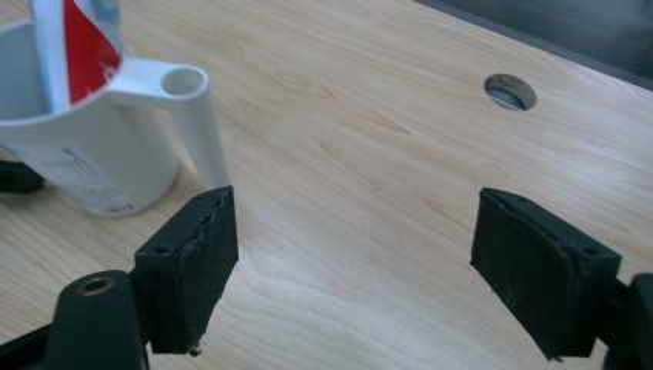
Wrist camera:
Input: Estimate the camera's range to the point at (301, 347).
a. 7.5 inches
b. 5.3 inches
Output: a
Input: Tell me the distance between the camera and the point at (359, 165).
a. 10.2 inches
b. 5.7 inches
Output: a
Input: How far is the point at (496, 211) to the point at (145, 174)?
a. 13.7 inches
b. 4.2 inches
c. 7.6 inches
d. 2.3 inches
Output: c
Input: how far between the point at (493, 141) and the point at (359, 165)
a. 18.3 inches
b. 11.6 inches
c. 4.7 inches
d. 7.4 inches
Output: c
